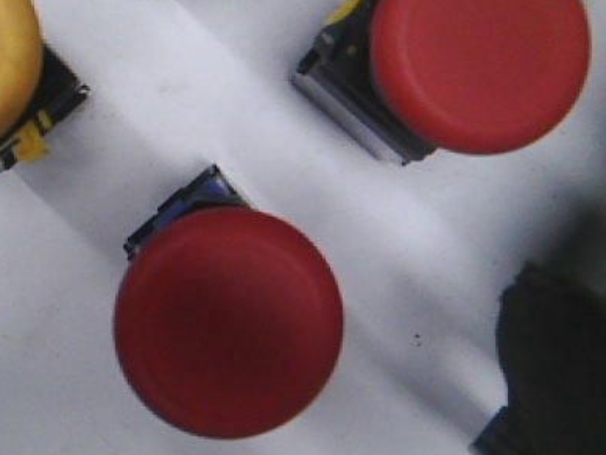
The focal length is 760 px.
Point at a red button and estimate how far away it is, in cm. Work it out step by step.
Position in the image: (228, 303)
Edge pixels: (229, 208), (229, 437)
Size in pixels = 437 − 208 = 229 px
True size ≈ 3.7 cm
Depth = focal length × true size ÷ size in pixels = 760 × 3.7 ÷ 229 = 12.3 cm
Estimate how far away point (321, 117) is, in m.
0.202
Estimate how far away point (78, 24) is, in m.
0.197
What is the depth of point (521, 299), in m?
0.102
